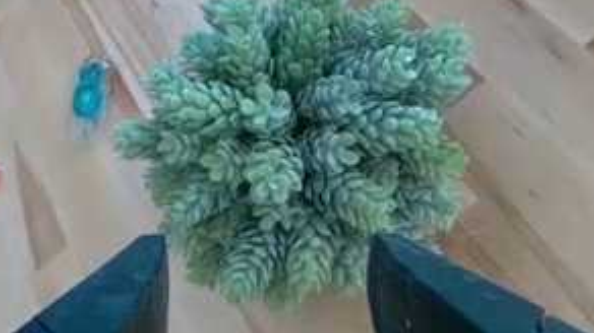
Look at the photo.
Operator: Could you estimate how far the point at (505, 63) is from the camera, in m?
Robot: 0.362 metres
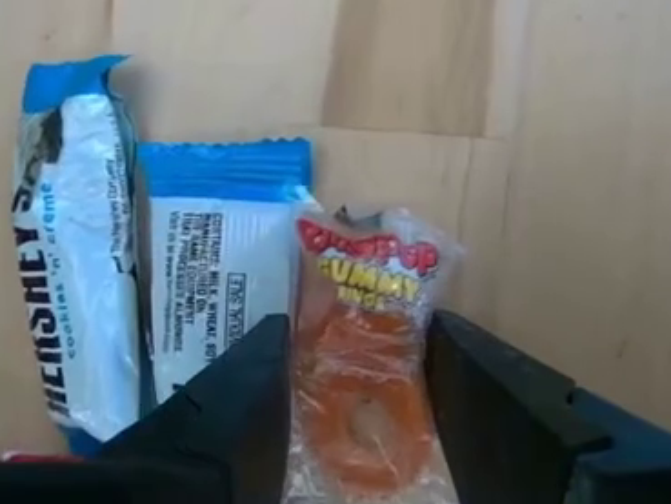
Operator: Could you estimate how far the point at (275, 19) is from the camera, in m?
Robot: 0.109 metres
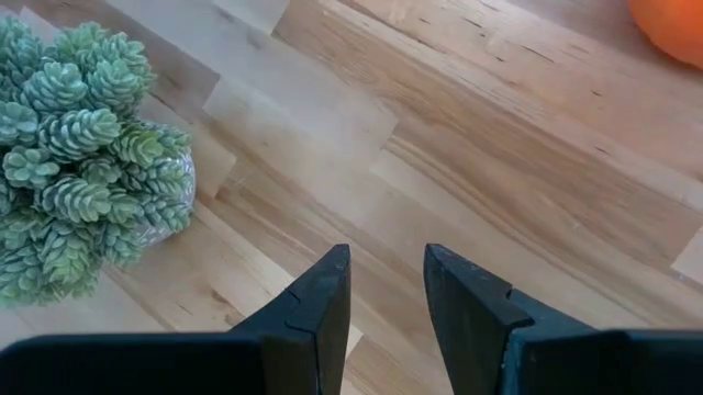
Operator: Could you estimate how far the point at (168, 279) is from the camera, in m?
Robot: 0.267 metres
